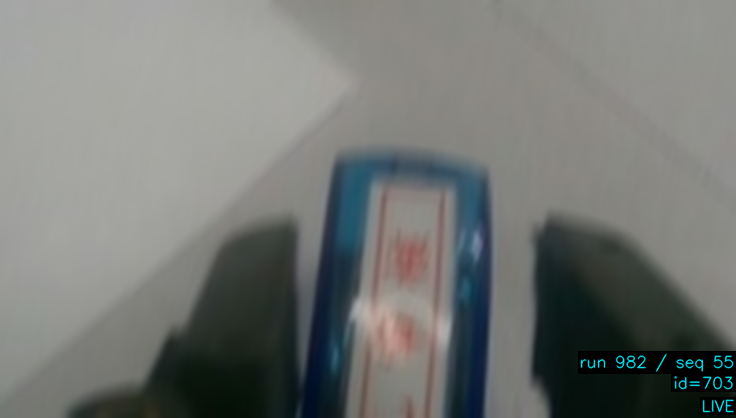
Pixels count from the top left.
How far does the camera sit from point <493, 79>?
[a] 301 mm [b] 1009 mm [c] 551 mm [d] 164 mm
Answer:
d
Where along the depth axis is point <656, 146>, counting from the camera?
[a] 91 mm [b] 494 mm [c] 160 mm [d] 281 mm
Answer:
c
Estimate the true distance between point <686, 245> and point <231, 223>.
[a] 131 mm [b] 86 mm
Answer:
b
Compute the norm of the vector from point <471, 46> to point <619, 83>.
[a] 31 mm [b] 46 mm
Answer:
a
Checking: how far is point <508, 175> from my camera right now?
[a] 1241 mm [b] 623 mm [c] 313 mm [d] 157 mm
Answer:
d
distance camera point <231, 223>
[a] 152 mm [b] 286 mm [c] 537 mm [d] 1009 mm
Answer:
a
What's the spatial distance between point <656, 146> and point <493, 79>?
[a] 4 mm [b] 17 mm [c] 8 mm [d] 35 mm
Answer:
d
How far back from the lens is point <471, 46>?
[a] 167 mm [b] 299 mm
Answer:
a
